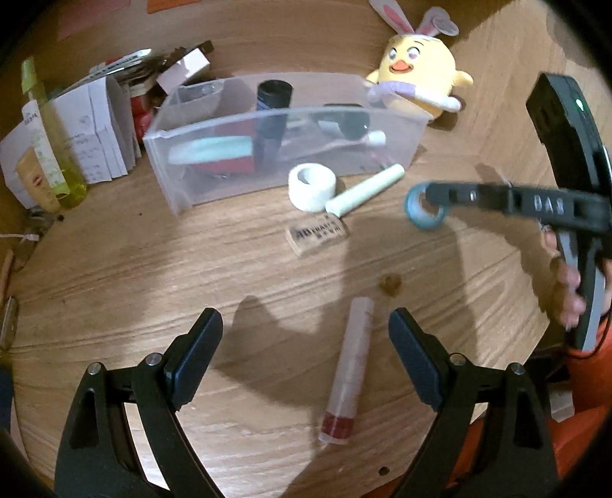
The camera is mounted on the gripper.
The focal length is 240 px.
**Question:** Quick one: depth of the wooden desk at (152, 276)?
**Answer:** 143 millimetres

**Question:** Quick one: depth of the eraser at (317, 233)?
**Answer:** 162 millimetres

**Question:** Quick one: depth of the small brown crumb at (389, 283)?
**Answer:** 152 millimetres

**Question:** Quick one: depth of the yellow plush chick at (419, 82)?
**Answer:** 269 millimetres

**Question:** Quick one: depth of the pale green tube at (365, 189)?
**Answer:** 192 millimetres

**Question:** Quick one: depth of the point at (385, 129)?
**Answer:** 187 millimetres

